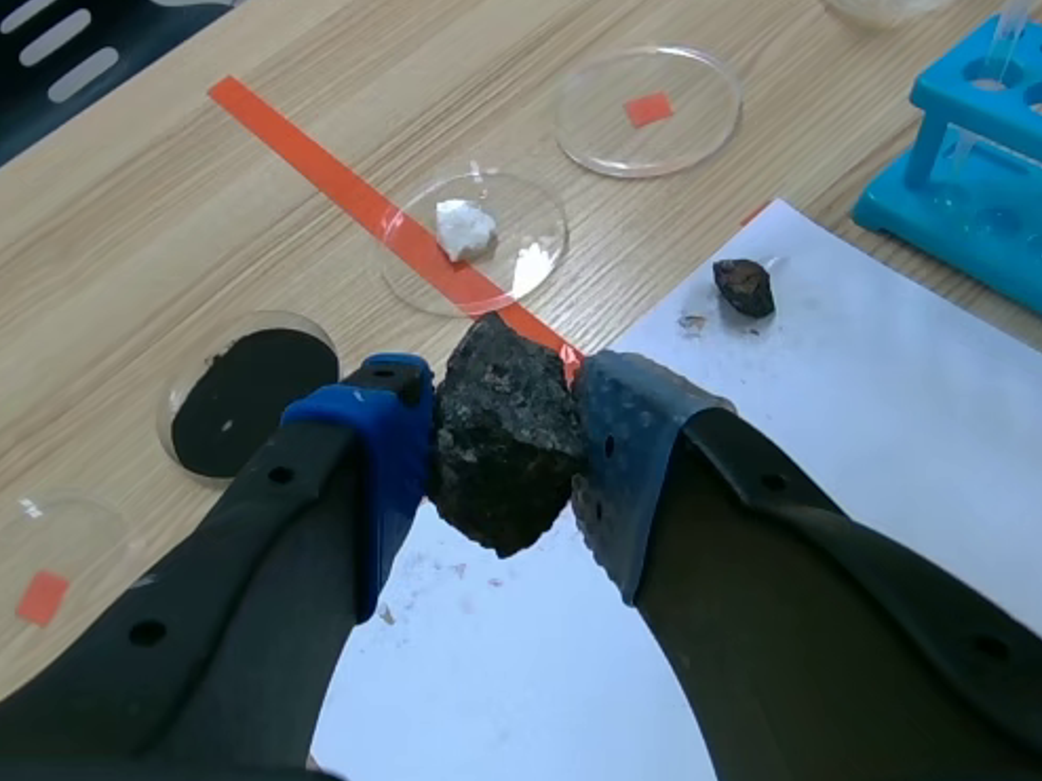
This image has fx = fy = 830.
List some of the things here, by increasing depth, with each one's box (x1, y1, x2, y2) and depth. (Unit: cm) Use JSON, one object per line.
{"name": "small black rock", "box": [713, 260, 776, 319], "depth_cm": 33.3}
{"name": "orange tape strip", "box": [17, 570, 70, 627], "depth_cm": 35.7}
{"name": "clear petri dish", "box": [156, 310, 340, 485], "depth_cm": 38.7}
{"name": "orange tape strip", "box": [209, 76, 582, 376], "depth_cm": 39.1}
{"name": "white rock", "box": [437, 198, 496, 262], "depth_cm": 39.4}
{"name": "clear petri dish", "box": [378, 163, 567, 317], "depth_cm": 39.8}
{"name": "orange tape strip", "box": [624, 91, 675, 129], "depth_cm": 42.3}
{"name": "clear petri dish", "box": [555, 46, 742, 177], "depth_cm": 42.4}

